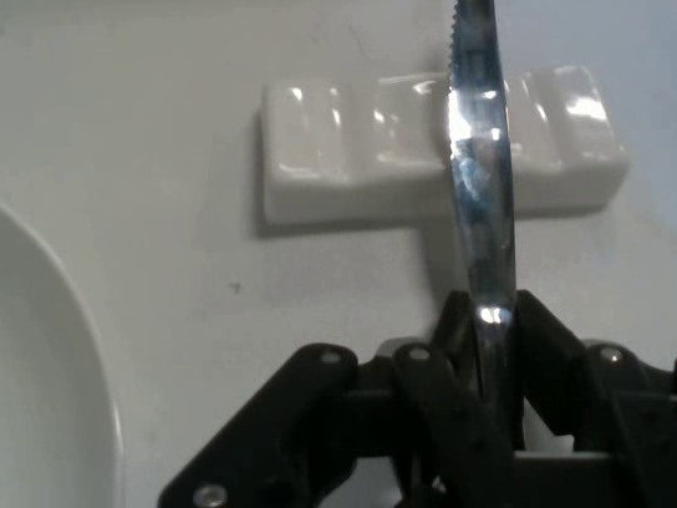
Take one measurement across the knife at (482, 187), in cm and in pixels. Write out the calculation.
Actual size ≈ 1.5 cm
Endpoints: (453, 190), (511, 186)
Apparent size = √((511 − 453)² + (190 − 186)²) = 58 px
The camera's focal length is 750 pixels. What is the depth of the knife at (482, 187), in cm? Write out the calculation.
Distance = focal length × actual size ÷ apparent size = 750 × 1.5 ÷ 58 = 19.4 cm
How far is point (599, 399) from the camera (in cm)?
12.2
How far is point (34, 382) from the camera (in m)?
0.178
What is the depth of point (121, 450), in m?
0.166
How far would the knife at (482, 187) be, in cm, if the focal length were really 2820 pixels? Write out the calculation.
Distance = focal length × actual size ÷ apparent size = 2820 × 1.5 ÷ 58 = 72.9 cm
